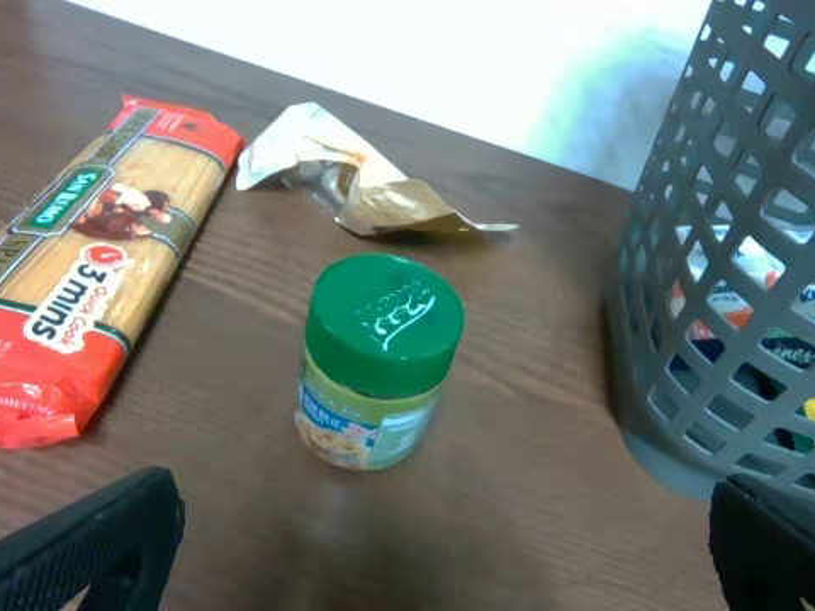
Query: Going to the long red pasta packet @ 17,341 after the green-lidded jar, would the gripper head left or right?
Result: left
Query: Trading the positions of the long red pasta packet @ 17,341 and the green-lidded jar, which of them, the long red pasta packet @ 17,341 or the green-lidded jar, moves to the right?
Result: the long red pasta packet
